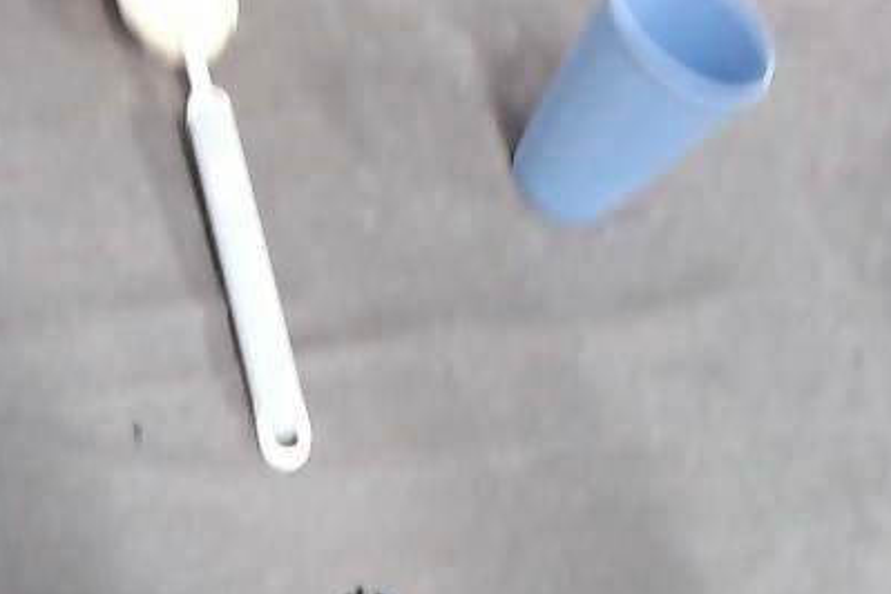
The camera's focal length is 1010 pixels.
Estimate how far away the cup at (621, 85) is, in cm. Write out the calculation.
Physical size ≈ 7.0 cm
Edge pixels: (567, 55), (707, 133)
Apparent size = √((707 - 567)² + (133 - 55)²) = 160 px
Depth = focal length · physical size / apparent size = 1010 · 7.0 / 160 = 44.2 cm
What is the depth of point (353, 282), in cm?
43.2
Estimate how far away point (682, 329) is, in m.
0.497
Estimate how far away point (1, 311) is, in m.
0.365
